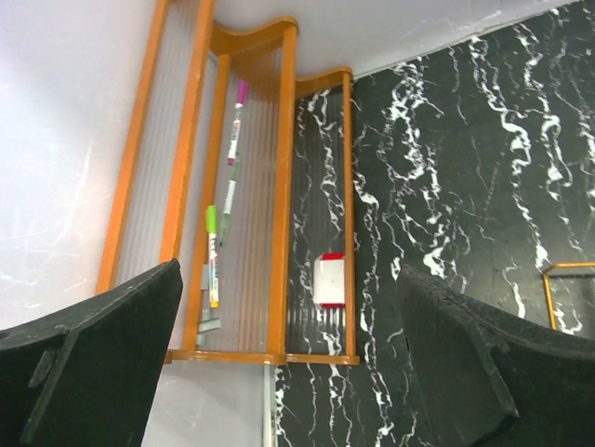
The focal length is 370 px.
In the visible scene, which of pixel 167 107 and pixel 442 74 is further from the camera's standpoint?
pixel 442 74

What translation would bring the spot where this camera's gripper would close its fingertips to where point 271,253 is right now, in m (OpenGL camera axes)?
(-0.021, -0.014, -0.289)

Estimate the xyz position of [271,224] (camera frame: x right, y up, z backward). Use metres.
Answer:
(-0.024, 0.001, -0.466)

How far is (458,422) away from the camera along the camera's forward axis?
9.2 centimetres

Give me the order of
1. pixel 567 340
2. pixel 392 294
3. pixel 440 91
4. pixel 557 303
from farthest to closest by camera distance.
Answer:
pixel 440 91, pixel 392 294, pixel 557 303, pixel 567 340

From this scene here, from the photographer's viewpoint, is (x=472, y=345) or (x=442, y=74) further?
(x=442, y=74)

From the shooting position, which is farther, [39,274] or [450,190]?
[450,190]

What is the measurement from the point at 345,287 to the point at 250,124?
0.277m

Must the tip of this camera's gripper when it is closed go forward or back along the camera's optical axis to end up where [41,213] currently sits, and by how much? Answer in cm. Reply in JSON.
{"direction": "forward", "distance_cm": 18.7}

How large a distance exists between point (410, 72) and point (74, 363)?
0.644 metres

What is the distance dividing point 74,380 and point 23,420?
1.3 centimetres

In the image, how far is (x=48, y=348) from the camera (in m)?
0.069

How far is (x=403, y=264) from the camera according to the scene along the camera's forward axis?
0.520 meters

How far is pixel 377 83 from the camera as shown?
24.57 inches

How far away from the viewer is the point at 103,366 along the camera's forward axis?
0.089 meters

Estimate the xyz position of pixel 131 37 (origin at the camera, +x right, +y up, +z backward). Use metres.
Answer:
(-0.205, 0.242, -0.464)

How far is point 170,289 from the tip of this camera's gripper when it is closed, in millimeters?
45

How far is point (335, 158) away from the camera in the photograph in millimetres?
617

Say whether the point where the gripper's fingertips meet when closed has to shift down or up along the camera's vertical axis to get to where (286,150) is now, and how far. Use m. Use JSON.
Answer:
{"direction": "up", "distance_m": 0.118}

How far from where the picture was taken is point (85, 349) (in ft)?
0.266

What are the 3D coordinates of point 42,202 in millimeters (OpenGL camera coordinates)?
(-233, 22, -338)

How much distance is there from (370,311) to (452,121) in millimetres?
309

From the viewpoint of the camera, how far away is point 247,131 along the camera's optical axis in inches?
21.27

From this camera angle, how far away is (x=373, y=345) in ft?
1.668

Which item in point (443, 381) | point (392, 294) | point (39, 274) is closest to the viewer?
point (443, 381)

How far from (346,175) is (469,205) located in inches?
7.17

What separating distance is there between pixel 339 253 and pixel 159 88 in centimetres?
33.0
